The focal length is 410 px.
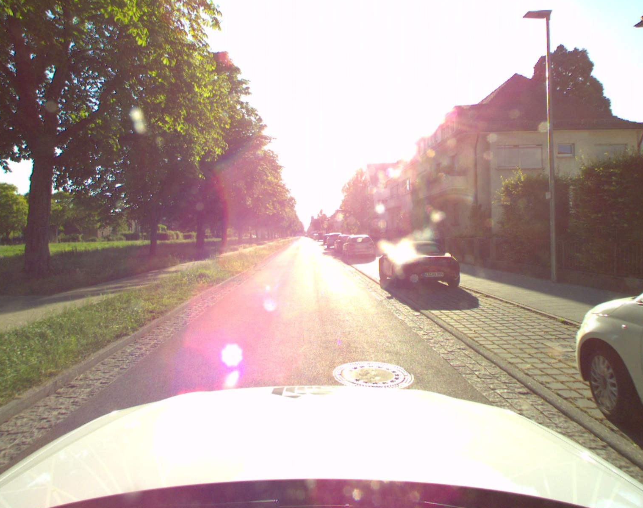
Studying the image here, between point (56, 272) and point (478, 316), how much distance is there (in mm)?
13000

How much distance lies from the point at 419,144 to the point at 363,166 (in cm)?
2096

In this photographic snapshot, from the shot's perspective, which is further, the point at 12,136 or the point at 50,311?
the point at 12,136

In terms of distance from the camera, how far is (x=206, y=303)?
9513 millimetres

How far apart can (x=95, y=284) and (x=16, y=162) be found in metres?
5.27

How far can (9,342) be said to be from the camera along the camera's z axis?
5.68m

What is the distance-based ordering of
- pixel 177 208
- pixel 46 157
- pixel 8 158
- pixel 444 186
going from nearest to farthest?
pixel 46 157 → pixel 8 158 → pixel 444 186 → pixel 177 208

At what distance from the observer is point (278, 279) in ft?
46.7

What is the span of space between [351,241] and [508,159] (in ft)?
33.6

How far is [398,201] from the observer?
4040 centimetres

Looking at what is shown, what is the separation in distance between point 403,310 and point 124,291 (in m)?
7.46

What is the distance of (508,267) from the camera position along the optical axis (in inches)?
555

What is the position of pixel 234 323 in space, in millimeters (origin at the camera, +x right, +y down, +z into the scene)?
(-1574, 1204, 7319)

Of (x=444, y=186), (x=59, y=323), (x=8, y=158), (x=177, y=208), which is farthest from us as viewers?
(x=177, y=208)

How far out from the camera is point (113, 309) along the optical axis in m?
8.19

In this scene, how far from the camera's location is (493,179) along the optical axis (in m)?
24.2

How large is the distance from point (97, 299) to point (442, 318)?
809 centimetres

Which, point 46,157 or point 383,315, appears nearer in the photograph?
point 383,315

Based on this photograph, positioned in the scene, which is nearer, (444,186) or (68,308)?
(68,308)

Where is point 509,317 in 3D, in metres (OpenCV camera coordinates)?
(3.20, 1.06, 7.30)

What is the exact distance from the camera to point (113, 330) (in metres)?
5.86

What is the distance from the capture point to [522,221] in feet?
43.1

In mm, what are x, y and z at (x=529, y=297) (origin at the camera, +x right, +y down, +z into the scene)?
(4355, 886, 8964)
